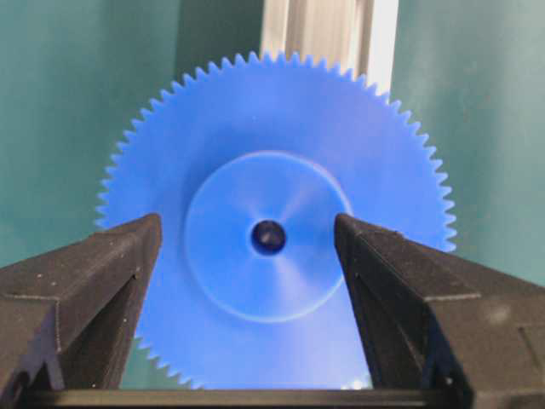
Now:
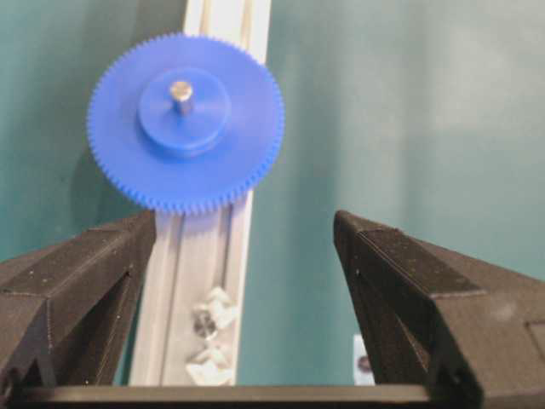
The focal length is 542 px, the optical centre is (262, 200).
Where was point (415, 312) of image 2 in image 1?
on the gripper
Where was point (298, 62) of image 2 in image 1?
[435, 38]
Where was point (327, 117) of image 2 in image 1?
[478, 143]
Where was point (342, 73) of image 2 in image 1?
[508, 58]
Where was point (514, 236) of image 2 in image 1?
out of view
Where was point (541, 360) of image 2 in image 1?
on the gripper
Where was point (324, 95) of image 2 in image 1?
[475, 101]
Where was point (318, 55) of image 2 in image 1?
[468, 23]
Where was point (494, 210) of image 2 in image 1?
out of view
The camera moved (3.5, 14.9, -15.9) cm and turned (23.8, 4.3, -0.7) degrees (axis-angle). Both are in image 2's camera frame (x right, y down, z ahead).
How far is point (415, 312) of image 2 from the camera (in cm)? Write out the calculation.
Same point in image 1: it moves with the camera, so can't triangulate
Depth by eye ≈ 10.5 cm
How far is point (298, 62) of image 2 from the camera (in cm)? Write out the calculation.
Same point in image 1: (435, 38)
Lens distortion: small
With the camera's turn undone = (435, 38) rotated by (-23.8, -4.3, 0.7) degrees = (386, 271)
Disparity in y = 271 - 62 = 209 px
Pixels from centre = 271 - 200 = 71 px
Depth = (focal length × move down - pixels from centre × move ahead) / disparity = (542 × 14.9 - 71 × (-15.9)) / 209 = (8075.8 - (-1128.9)) / 209 = 9204.7 / 209 = 44.0 cm
